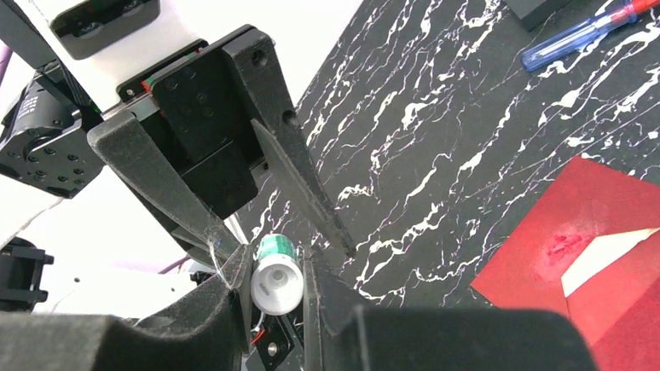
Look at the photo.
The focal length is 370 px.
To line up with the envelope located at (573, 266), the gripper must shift right.
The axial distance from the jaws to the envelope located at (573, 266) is 8.8 centimetres.
